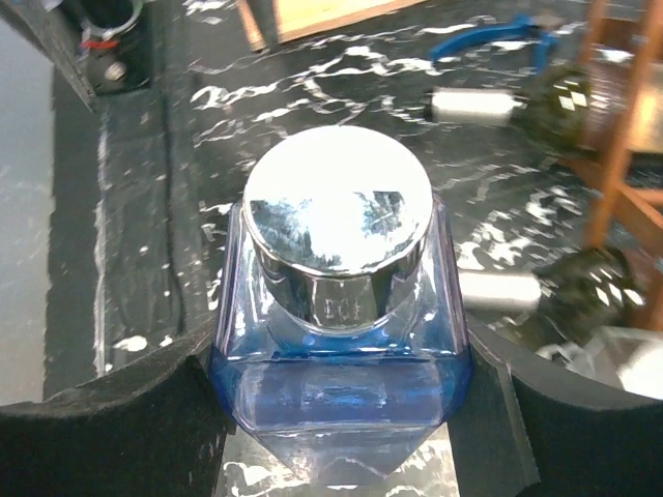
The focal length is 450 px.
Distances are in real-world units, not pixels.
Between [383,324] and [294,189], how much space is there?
33mm

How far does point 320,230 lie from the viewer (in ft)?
0.274

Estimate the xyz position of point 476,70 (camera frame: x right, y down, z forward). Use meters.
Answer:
(0.152, -0.187, 0.467)

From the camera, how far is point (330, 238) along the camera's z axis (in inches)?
3.25

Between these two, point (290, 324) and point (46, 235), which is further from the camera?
point (46, 235)

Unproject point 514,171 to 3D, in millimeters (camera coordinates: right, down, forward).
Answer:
(177, -75, 428)

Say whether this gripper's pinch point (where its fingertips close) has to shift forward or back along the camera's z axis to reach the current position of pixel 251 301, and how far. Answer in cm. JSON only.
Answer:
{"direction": "back", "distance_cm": 5.1}

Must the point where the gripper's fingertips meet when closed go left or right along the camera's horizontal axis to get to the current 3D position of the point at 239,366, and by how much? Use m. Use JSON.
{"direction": "left", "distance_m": 0.023}

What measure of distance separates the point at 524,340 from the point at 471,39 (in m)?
0.314

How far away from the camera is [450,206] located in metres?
0.424

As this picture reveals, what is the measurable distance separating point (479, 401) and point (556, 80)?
0.323m

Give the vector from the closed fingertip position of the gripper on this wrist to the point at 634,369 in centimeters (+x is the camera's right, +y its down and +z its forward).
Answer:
(14.8, 4.0, 6.8)

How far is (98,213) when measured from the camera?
0.459 m

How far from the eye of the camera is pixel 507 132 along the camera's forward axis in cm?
44.2

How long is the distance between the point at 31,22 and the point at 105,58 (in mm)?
366

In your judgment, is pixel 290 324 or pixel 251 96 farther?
pixel 251 96

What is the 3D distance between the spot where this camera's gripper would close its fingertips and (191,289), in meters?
0.313

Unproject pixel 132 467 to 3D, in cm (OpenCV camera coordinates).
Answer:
(-2.9, 3.2, 6.6)

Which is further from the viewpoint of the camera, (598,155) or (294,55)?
(294,55)

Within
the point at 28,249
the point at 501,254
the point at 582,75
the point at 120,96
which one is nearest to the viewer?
the point at 582,75

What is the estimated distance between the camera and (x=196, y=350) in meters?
0.100

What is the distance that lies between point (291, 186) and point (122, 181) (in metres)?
0.438

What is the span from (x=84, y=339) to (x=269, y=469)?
20.9 centimetres

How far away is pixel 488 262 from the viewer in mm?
403

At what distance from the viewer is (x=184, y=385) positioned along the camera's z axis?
89 mm

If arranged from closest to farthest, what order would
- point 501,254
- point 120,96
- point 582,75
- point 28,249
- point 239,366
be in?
point 239,366, point 582,75, point 501,254, point 28,249, point 120,96

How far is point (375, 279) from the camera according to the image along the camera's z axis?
0.081 m
